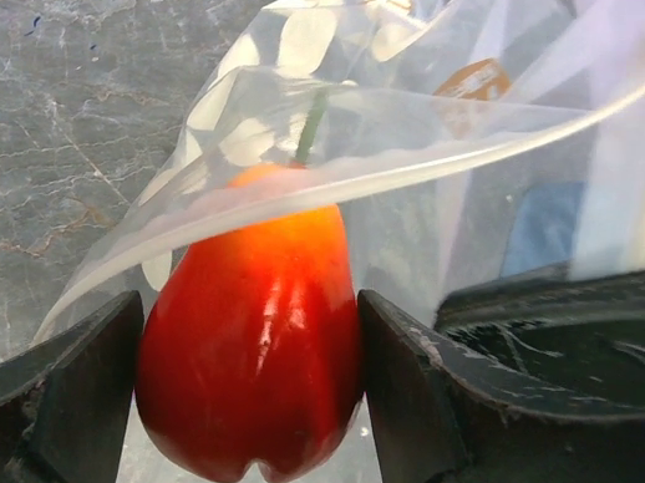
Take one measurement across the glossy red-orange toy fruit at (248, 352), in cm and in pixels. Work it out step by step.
Physical span ≈ 5.8 cm
Edge pixels: (137, 368), (359, 337)
Span in pixels = √((359 - 137)² + (368 - 337)²) = 224 px
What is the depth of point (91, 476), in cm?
10.2
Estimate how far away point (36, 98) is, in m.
0.26
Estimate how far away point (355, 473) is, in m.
0.33
